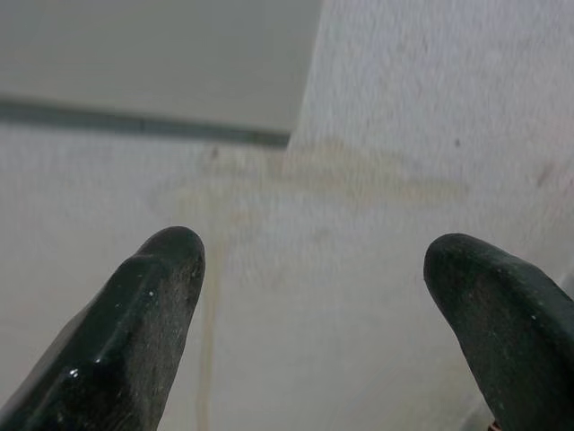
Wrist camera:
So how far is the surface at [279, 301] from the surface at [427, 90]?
Going straight from the surface at [279, 301] to the surface at [427, 90] covers 155 mm.
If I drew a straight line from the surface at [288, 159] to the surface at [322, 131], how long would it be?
The real-world distance between the surface at [288, 159] and the surface at [322, 131] is approximately 22 mm.
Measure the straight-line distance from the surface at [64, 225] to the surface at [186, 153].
From the surface at [64, 225] to the surface at [186, 153] it is 73 mm.
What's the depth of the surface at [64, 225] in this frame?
The surface at [64, 225] sits 182 mm from the camera.
